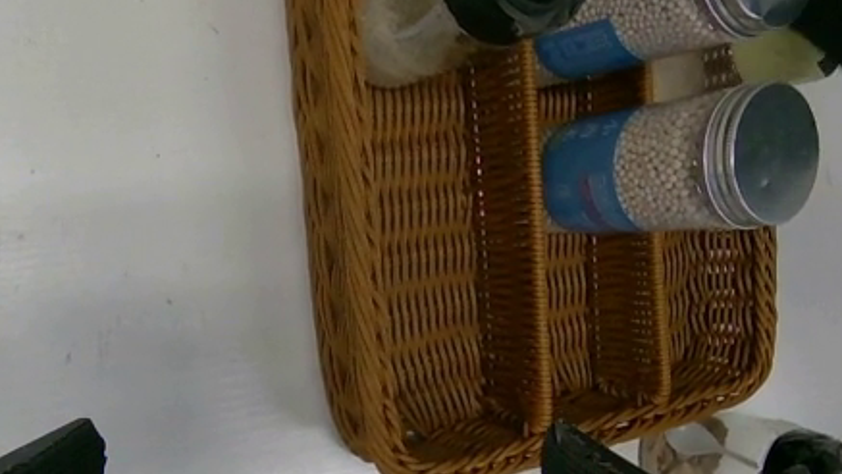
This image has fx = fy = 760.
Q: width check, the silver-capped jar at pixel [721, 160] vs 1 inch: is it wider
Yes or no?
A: Yes.
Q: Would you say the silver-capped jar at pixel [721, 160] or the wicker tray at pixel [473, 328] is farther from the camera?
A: That's the wicker tray.
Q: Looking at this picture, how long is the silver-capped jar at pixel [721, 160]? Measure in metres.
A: It comes to about 0.118 metres.
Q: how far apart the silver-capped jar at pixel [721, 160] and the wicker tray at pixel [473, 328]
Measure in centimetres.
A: I get 16.3 centimetres.
